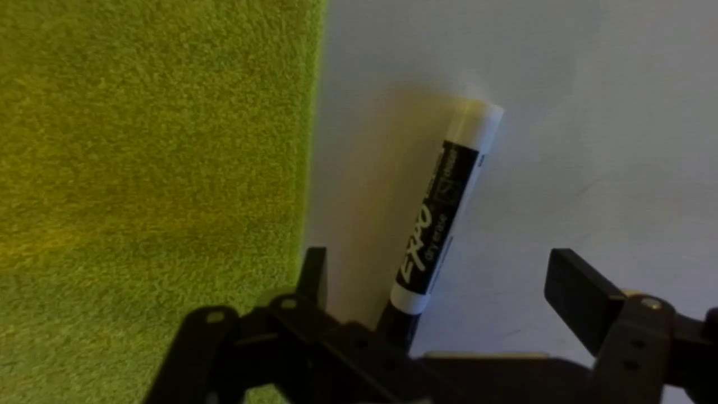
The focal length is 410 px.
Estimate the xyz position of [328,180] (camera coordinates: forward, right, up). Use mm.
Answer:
(173, -14, 10)

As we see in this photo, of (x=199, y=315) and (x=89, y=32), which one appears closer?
(x=199, y=315)

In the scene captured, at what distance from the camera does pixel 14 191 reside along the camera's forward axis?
6.39 inches

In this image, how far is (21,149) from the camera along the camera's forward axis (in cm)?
15.8

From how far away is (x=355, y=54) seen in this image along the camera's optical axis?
0.161 metres

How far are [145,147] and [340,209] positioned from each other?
0.081 metres

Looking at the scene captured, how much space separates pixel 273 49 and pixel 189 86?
0.115 feet

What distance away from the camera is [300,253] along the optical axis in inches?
7.09

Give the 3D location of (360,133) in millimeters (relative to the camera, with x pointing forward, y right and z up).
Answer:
(169, 0, 29)

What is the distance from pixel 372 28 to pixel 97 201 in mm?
130

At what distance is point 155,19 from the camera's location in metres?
0.151

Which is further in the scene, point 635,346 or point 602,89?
point 602,89

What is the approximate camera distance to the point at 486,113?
6.43 inches

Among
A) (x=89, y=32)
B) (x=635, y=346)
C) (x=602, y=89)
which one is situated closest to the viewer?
(x=635, y=346)

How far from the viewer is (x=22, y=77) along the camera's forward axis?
0.498ft

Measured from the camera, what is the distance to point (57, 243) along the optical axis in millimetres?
169

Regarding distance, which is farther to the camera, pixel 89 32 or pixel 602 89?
pixel 602 89

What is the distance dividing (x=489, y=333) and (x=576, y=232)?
63 mm

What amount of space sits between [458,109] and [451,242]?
0.055 meters

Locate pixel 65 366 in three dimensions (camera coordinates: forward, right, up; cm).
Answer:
(18.4, -13.2, -7.3)

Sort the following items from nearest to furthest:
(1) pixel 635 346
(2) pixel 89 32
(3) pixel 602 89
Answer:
(1) pixel 635 346 → (2) pixel 89 32 → (3) pixel 602 89

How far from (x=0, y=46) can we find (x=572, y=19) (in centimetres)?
21.6

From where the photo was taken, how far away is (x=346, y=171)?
0.173 metres
